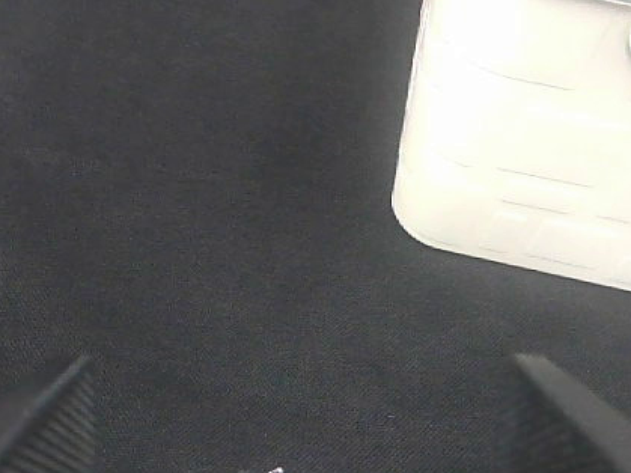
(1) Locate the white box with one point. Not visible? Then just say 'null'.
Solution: (598,104)
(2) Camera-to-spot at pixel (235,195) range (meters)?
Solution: 0.458 m, roughly.
